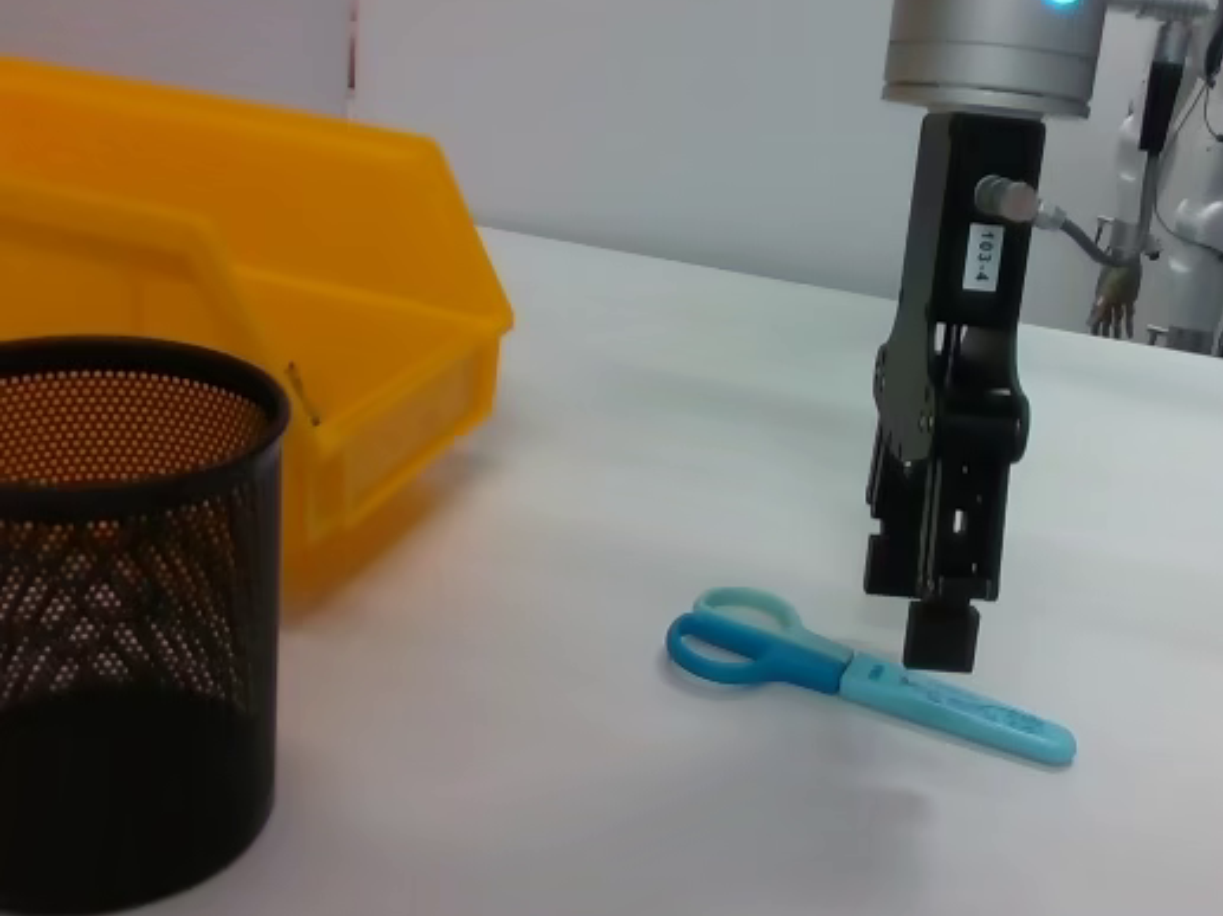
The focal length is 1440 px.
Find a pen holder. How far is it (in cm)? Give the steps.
Position in the image: (138, 446)
Edge pixels: (144, 342), (144, 902)
Span in pixels = 902 − 342 = 560 px
True span ≈ 12.7 cm
Depth = focal length × true span ÷ span in pixels = 1440 × 12.7 ÷ 560 = 32.7 cm
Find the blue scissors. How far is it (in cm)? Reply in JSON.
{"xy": [791, 656], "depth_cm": 43.6}
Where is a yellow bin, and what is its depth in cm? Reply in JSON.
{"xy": [308, 244], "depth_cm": 53.0}
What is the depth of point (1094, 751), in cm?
42.5
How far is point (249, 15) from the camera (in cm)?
77.7
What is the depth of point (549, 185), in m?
0.87
